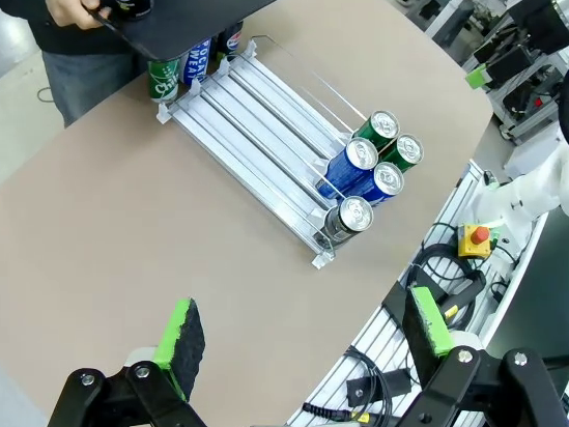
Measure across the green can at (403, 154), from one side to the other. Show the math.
True span ≈ 4.9 cm
Edges: (392, 143), (414, 165)
Apparent span = sqrt((414 - 392)^2 + (165 - 143)^2) = 31 px
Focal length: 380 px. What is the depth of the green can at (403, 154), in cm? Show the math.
Depth = focal length * true span / apparent span = 380 * 4.9 / 31 = 60.1 cm
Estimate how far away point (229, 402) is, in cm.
50.5
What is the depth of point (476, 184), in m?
0.965
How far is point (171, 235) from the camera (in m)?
0.566
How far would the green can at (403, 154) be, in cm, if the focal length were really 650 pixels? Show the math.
Depth = focal length * true span / apparent span = 650 * 4.9 / 31 = 102.7 cm
